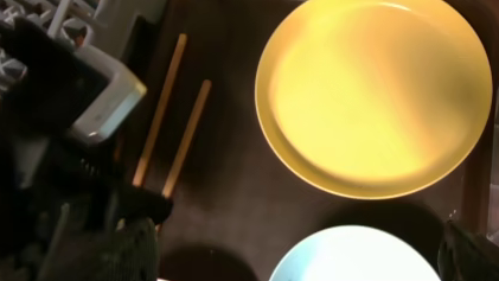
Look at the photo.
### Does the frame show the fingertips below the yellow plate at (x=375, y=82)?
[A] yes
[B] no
[A]

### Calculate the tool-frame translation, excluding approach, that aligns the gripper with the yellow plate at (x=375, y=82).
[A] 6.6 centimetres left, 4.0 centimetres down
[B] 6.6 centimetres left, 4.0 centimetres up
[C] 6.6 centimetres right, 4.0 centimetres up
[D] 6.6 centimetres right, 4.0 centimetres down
[D]

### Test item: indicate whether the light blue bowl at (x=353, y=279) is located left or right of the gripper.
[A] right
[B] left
[A]

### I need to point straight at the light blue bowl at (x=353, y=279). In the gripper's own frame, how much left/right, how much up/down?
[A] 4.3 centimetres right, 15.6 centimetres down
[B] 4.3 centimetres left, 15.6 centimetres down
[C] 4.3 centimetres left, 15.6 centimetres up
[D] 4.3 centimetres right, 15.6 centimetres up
[A]

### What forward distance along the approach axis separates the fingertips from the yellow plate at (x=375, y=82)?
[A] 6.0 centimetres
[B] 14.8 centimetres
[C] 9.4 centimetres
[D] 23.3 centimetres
[D]

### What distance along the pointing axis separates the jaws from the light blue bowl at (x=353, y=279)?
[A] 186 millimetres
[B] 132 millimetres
[B]

